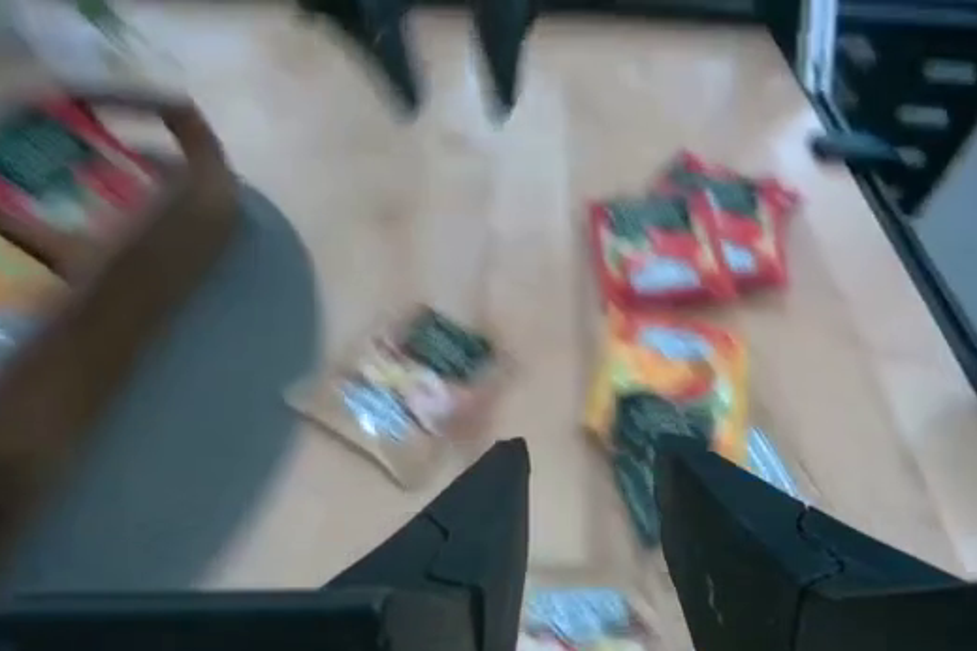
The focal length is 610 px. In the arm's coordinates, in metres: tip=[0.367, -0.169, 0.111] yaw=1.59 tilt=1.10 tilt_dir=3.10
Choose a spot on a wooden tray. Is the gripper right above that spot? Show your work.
Wooden tray: at (0, 448)
Where the gripper would land: (526, 641)
Error right in the picture ≈ -0.177 m
Error up in the picture ≈ 0.050 m
Picture right, in the arm's axes = (cos(yaw), sin(yaw)) = (cos(1.59), sin(1.59)) = (-0.019, 1.000)
Picture up, in the arm's axes = (-sin(yaw), cos(yaw)) = (-1.000, -0.019)
Move = error right × picture right + error up × picture up = -0.177 × (-0.019, 1.000) + 0.050 × (-1.000, -0.019) = (-0.047, -0.178) m
Target = tip + move = (0.367, -0.169) + (-0.047, -0.178) = (0.320, -0.347) m
Length of the move = √((-0.047)² + (-0.178)²) = 0.184 m
Lined up (within 0.02 m)? 0.184 ≥ 0.02, so no
